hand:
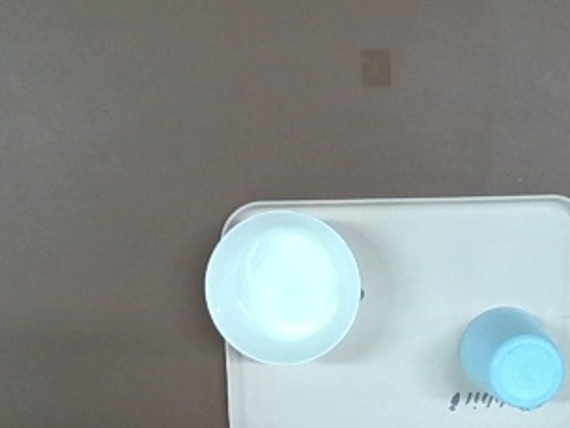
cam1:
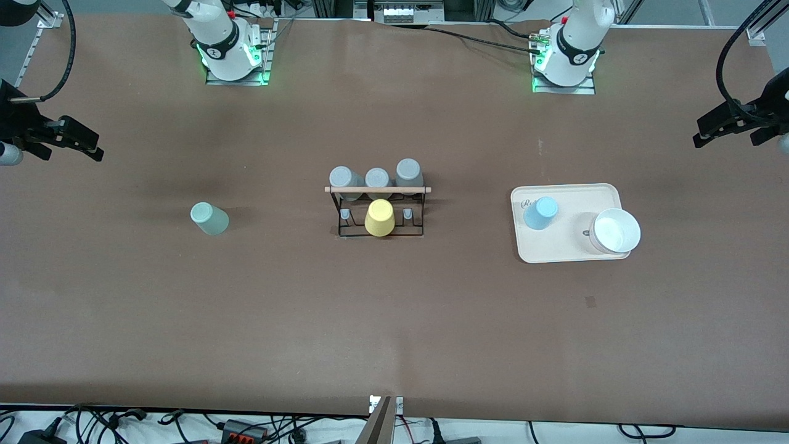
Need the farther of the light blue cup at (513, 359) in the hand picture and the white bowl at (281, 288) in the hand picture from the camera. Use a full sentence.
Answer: Between the light blue cup at (513, 359) in the hand picture and the white bowl at (281, 288) in the hand picture, the object deeper in the scene is the white bowl.
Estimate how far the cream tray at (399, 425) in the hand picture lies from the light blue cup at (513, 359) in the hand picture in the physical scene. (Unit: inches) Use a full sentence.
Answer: As the crow flies, the light blue cup at (513, 359) in the hand picture to the cream tray at (399, 425) in the hand picture is 5.5 in.
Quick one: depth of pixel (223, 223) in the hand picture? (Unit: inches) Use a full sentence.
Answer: Pixel (223, 223) in the hand picture lies at roughly 24.1 in from the camera.
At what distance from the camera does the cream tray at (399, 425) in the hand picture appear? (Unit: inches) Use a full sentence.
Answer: The cream tray at (399, 425) in the hand picture appears at a camera distance of 23.7 in.
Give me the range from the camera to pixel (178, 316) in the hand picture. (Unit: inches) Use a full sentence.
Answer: The image puts pixel (178, 316) in the hand picture at a depth of 24.2 in.
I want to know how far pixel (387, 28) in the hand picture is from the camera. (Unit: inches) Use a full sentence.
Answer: The camera's distance to pixel (387, 28) in the hand picture comes out to 23.7 in.
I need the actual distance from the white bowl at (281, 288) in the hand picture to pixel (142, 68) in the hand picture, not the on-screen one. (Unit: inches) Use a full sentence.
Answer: In the real scene, the white bowl at (281, 288) in the hand picture and pixel (142, 68) in the hand picture are separated by 8.3 in, point to point.
